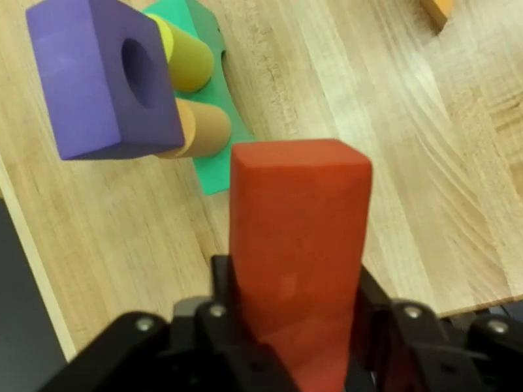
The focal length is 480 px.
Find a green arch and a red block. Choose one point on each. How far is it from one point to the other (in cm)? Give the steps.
Green arch: pixel (219, 173), depth ≈ 36.6 cm
Red block: pixel (298, 248), depth ≈ 14.1 cm
Offset across the image ≈ 5.3 cm
Depth offset = 36.6 - 14.1 = 22.5 cm
Total distance = sqrt(offset across the image^2 + depth offset^2) = sqrt(5.3^2 + 22.5^2) = 23.1 cm
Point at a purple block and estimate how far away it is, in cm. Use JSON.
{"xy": [76, 78], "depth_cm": 22.4}
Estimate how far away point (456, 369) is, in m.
0.095
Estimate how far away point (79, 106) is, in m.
0.225
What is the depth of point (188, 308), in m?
0.138
